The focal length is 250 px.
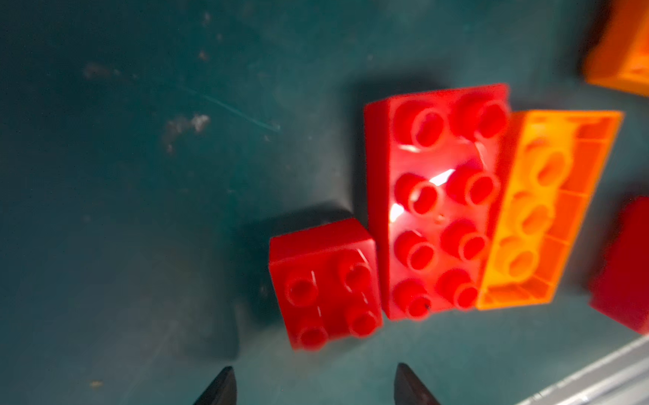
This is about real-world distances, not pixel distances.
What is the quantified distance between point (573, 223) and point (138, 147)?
14.5 cm

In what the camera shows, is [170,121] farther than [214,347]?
No

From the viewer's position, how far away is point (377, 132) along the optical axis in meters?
0.076

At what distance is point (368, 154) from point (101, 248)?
0.093m

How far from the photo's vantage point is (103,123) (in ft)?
0.231

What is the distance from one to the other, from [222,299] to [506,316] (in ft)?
0.427

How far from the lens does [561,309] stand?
4.90 inches

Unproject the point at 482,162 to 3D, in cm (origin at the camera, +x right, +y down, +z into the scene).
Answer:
(4.6, -1.0, 7.6)

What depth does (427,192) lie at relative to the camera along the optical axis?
0.240 ft

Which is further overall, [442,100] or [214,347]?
[214,347]

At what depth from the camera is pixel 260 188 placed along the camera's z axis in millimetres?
83

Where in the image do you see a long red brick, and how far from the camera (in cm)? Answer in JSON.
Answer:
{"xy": [438, 198], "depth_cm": 7.2}

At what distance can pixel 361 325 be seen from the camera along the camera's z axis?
0.079 meters

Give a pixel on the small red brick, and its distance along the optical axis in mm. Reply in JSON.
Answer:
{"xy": [325, 283], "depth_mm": 75}

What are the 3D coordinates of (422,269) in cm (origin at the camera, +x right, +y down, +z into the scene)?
(3.0, 1.9, 7.7)

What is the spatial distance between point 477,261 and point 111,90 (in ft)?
0.393

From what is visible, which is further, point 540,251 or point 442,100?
point 540,251

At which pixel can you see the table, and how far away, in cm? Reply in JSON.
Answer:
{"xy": [115, 180], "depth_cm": 7.5}

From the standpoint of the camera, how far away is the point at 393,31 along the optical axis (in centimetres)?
7.7

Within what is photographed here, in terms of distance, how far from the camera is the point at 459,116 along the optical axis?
71 millimetres
